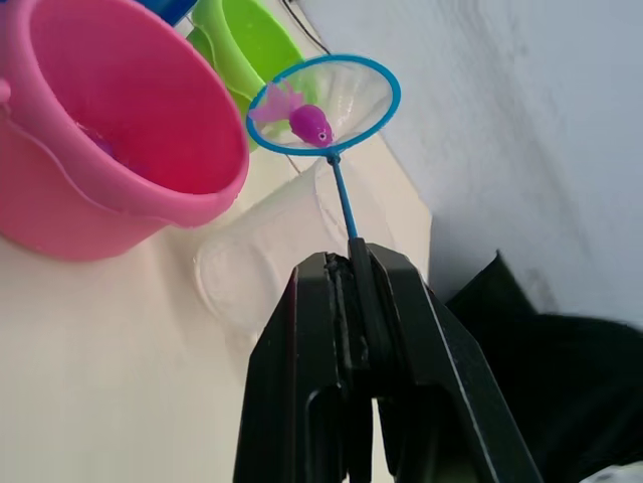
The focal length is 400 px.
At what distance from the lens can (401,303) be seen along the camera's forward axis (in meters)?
0.067

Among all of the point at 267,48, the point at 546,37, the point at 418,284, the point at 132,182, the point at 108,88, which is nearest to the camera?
the point at 418,284

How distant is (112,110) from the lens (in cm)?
21.6

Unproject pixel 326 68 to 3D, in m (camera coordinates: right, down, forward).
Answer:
(0.002, -0.081, 0.188)

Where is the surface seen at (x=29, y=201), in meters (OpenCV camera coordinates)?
(-0.115, -0.015, 0.153)

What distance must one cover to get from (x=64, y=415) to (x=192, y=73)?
0.564 ft

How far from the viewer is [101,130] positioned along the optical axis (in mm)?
223

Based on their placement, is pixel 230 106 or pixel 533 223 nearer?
pixel 230 106

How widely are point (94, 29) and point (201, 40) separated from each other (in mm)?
87

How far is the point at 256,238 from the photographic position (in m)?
0.230

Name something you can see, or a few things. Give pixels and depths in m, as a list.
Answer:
- tiny magenta plastic fish (309,124): 0.198 m

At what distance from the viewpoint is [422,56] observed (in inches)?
27.32

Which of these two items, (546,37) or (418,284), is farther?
(546,37)

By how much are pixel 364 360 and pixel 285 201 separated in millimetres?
166

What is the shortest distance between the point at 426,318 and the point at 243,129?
171 millimetres

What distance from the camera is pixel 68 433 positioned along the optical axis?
0.160 m

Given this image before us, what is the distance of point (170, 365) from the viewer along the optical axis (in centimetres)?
21.0

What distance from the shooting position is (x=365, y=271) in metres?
0.077
